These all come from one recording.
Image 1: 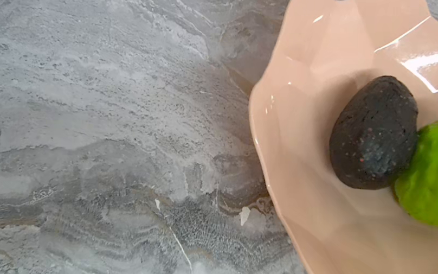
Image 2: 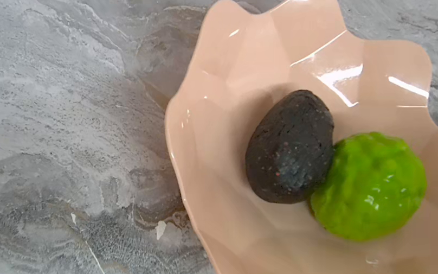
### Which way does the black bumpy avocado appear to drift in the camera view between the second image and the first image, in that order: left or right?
right

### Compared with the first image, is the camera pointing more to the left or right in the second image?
right

